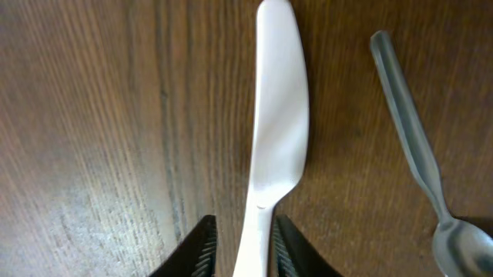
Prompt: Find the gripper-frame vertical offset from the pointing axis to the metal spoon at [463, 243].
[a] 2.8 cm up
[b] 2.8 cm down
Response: b

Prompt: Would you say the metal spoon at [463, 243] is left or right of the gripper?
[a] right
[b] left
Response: a

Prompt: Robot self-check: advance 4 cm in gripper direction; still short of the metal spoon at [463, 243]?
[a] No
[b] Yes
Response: a

